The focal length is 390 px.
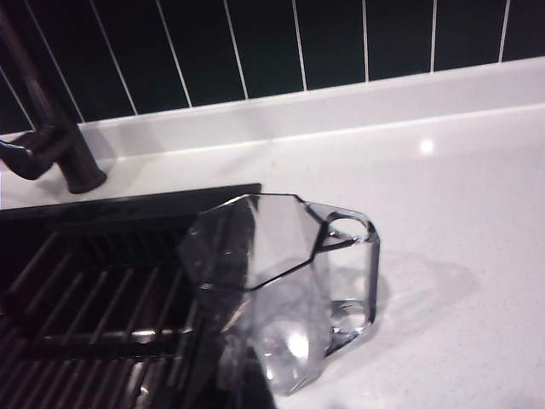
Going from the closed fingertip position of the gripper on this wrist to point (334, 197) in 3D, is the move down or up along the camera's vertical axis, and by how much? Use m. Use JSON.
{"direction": "up", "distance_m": 0.043}

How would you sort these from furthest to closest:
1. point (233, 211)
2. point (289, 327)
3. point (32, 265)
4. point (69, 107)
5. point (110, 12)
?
point (69, 107) → point (110, 12) → point (32, 265) → point (233, 211) → point (289, 327)

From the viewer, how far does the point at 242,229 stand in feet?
0.774

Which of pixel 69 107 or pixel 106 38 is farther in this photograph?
pixel 69 107

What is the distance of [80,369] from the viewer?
0.355 metres

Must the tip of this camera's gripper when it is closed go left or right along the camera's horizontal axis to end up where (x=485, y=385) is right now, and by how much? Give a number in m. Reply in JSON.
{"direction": "right", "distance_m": 0.127}

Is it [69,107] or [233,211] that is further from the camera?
[69,107]

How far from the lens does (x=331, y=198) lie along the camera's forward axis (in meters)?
0.397

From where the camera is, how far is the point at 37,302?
39.1cm

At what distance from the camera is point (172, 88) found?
50.6cm

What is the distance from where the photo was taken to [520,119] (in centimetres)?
46.0

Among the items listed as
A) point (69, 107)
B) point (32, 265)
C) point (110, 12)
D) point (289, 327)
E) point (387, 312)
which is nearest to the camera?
point (289, 327)

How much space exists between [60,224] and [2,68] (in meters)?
0.243

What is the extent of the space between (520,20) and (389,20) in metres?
0.145

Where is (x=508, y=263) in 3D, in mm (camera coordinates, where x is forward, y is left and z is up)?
(289, -172, -45)

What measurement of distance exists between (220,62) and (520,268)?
389mm

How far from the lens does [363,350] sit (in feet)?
0.827

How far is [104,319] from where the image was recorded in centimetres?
40.2

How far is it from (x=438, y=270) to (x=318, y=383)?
12.7 centimetres

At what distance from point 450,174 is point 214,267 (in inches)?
11.13

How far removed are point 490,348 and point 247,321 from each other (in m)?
0.155

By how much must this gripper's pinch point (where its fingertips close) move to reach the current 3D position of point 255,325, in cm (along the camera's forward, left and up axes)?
(10.1, 0.2, -2.5)

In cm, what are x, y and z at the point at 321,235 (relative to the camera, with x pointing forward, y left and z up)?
(19.5, -2.2, -1.6)

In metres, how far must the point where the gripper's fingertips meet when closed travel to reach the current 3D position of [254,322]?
0.101

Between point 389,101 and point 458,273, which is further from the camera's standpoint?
point 389,101

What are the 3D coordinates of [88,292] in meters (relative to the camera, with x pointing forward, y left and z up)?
(0.436, 0.211, -0.100)

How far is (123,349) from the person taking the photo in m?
0.367
